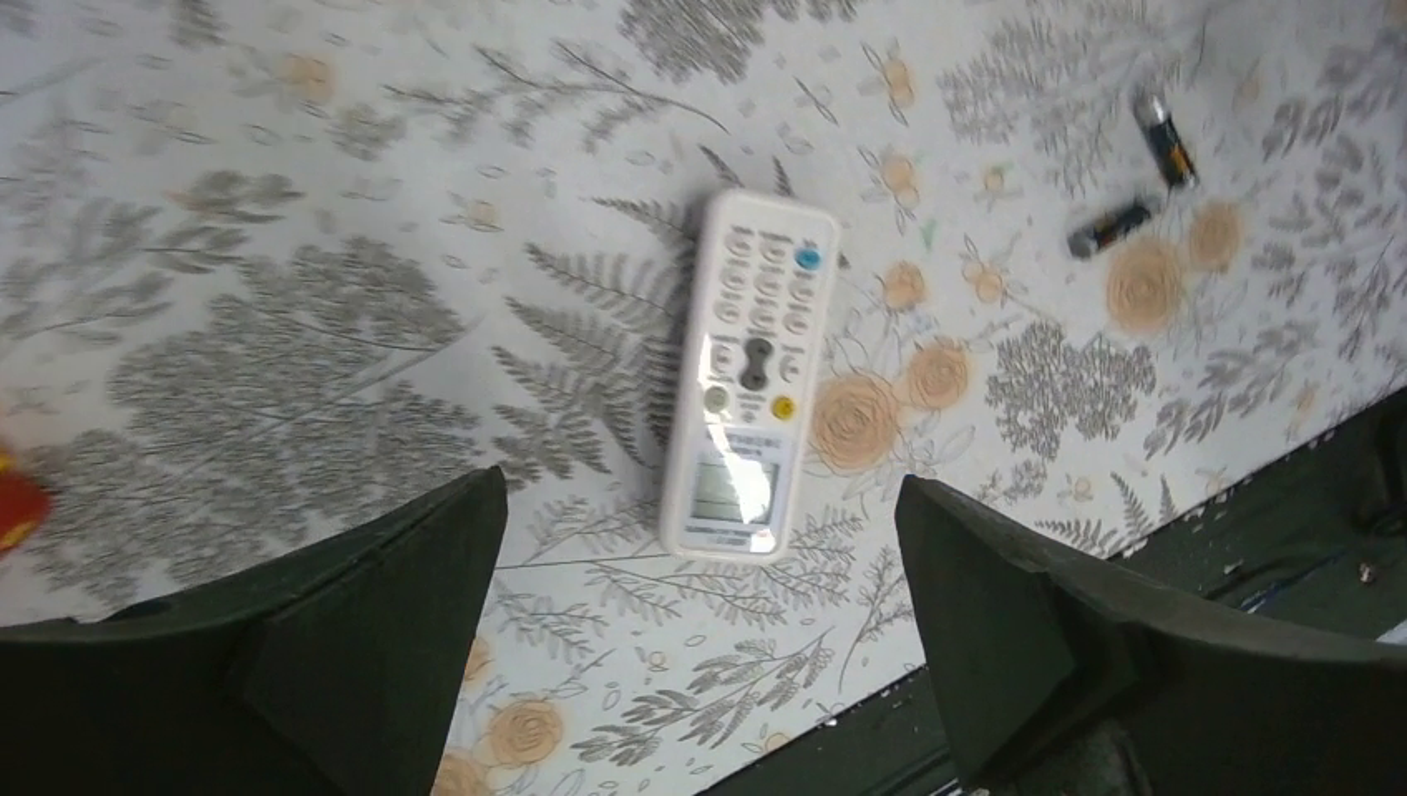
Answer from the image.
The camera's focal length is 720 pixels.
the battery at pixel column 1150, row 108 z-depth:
29.8 centimeters
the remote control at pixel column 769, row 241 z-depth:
24.5 centimeters
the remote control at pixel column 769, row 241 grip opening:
4.9 centimeters
